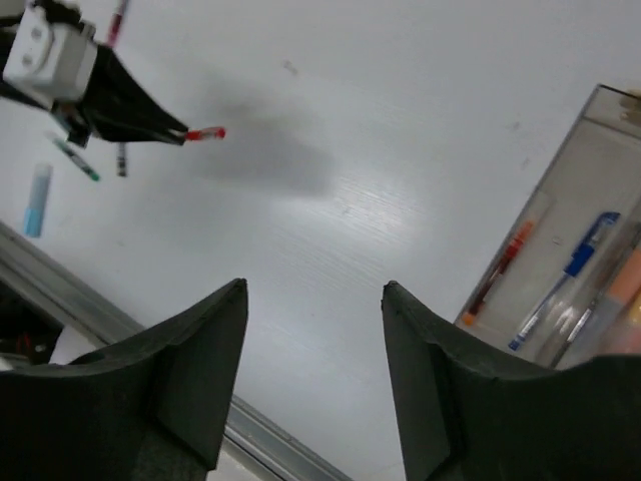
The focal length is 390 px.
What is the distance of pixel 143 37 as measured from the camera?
1.824 ft

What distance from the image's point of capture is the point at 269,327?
46.1 cm

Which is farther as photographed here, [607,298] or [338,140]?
[338,140]

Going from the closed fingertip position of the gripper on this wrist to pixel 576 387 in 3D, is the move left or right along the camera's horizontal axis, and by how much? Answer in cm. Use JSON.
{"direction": "right", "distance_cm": 2.9}

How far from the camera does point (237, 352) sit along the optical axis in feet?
0.437

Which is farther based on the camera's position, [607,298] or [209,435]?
[607,298]

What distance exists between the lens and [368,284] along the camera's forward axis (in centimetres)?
41.9

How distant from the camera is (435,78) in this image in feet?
1.322

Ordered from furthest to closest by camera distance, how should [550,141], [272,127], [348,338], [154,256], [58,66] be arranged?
[154,256], [272,127], [348,338], [550,141], [58,66]

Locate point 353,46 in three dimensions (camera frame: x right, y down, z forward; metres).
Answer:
(0.026, -0.214, 0.438)

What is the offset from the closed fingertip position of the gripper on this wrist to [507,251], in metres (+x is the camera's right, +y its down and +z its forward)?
(0.172, -0.007, 0.217)

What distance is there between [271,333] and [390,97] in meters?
0.295

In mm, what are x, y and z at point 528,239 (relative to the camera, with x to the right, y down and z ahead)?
(185, 2, 363)

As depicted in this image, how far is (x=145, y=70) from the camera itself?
0.551 meters

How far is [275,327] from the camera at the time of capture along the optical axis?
0.457m

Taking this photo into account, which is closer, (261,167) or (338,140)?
(338,140)

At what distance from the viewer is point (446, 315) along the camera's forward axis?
0.388m

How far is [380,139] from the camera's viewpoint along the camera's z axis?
16.60 inches

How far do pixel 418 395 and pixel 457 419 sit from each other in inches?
1.11

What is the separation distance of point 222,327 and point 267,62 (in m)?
0.437

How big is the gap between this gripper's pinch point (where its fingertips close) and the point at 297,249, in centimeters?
30.4

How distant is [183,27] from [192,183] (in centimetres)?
21.7

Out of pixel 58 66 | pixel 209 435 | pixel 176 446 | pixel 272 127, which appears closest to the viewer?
pixel 176 446

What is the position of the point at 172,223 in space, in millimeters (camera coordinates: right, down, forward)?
(-208, -18, 521)

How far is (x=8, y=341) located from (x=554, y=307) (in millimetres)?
743

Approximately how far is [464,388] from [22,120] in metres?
0.826

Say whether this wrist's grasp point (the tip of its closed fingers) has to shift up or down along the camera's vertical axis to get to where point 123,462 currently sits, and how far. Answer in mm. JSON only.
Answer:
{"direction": "down", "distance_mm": 19}
